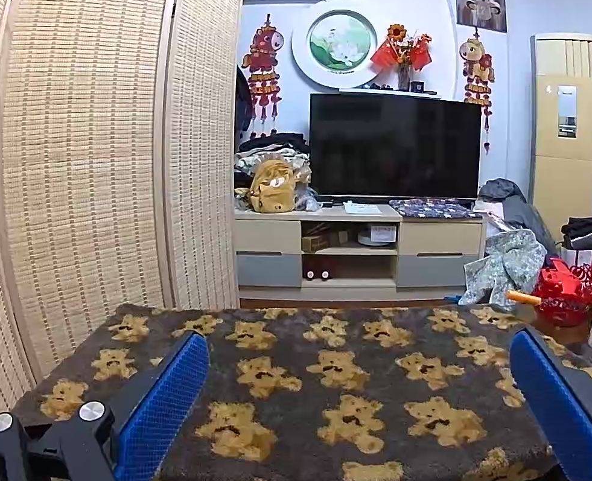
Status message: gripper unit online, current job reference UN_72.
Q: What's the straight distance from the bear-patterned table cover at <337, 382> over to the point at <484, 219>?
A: Approximately 5.1 ft
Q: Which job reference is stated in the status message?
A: UN_72
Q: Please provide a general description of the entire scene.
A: The photograph shows a domestic room with a dark, bear-patterned cover in the foreground and a woven folding screen on the left. A television stands on a low cabinet against the far wall, with a yellow bag and piled fabrics beside it. Red hanging ornaments and a round framed picture decorate the wall, and two blue gripper pads are visible at the lower edges.
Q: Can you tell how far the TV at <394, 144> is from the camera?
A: Approximately 7.0 ft
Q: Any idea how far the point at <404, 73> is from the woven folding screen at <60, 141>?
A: Approximately 6.8 ft
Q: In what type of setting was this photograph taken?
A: An indoor living area of a home
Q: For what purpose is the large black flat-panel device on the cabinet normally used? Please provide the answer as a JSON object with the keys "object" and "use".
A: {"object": "television", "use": "watching programmes and other video content"}
